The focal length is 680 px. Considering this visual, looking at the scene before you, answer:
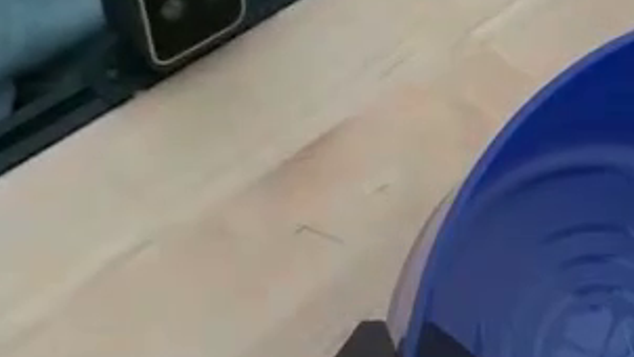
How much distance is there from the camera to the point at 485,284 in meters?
0.134

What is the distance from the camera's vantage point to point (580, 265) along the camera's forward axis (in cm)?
14.0

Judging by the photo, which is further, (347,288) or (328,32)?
(328,32)

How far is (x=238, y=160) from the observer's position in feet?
0.815

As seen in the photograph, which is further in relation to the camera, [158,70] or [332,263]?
[158,70]

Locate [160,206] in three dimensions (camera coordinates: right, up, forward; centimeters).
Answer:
(-5.4, -1.0, 23.6)

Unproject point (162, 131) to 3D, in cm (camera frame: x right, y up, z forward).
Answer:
(-5.6, 1.7, 25.2)

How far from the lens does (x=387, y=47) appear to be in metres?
0.282

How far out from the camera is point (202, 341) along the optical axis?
0.213 m

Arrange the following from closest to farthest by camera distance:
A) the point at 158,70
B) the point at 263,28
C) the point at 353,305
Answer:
the point at 353,305 → the point at 158,70 → the point at 263,28

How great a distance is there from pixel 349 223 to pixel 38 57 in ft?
1.161

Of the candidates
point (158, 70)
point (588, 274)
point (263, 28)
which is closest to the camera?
point (588, 274)

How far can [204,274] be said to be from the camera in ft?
0.736

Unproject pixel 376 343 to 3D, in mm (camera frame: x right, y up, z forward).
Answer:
(8, -23, 93)

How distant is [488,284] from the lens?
5.28 inches

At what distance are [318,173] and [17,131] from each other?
0.108 meters

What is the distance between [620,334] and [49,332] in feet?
0.538

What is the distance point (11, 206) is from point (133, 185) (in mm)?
41

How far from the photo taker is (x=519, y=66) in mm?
283

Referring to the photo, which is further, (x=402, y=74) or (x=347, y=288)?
(x=402, y=74)

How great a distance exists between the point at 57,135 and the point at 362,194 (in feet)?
0.364

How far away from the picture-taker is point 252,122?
258 mm

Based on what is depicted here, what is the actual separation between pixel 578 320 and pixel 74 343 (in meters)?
0.149
